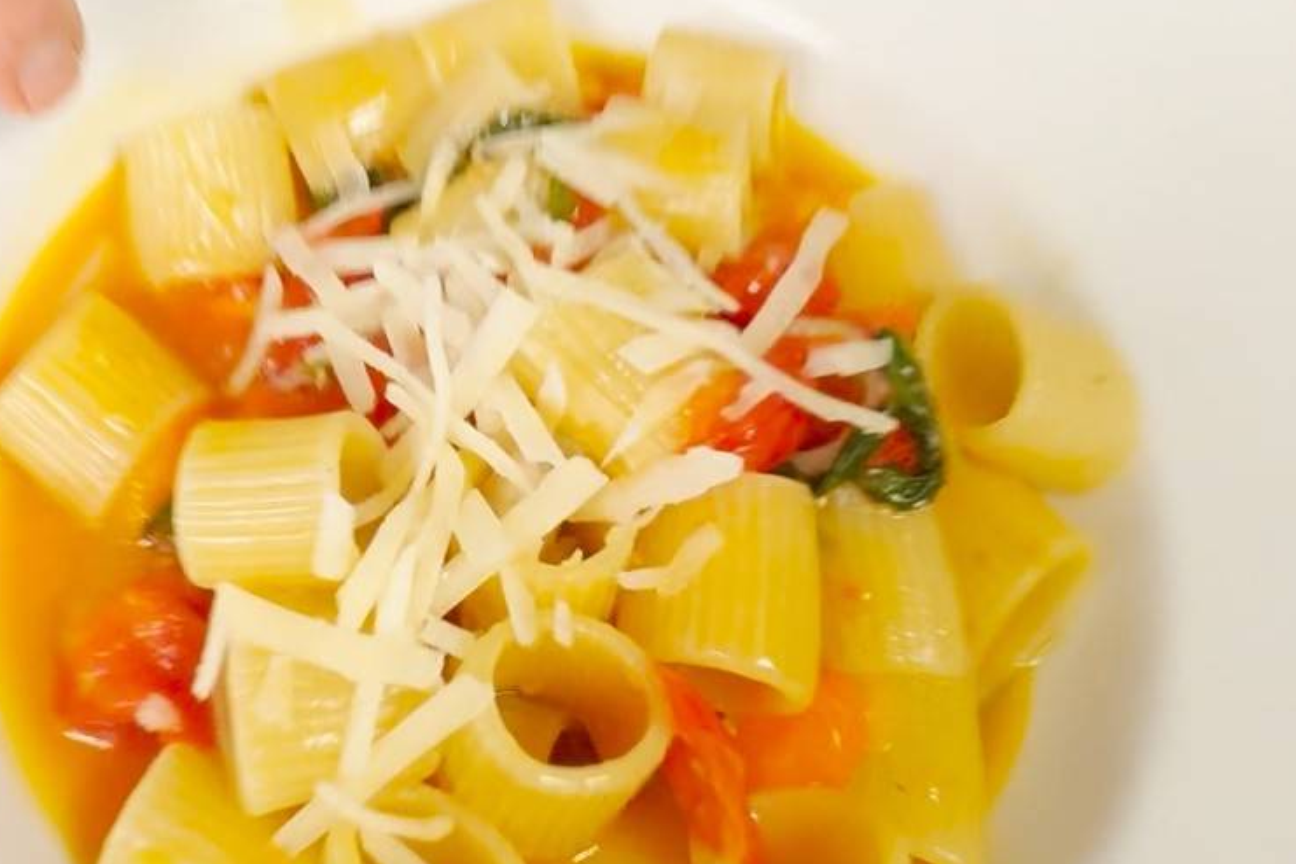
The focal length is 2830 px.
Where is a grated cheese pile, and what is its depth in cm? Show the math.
Location: (506, 429)
Edge pixels: (298, 852), (634, 107)
Apparent size = sqrt((634 - 298)**2 + (852 - 107)**2) = 817 px
True size ~ 10.5 cm
Distance = focal length * true size / apparent size = 2830 * 10.5 / 817 = 36.4 cm
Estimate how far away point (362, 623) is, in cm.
34.0
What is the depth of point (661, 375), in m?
0.36
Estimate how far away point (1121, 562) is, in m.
0.34
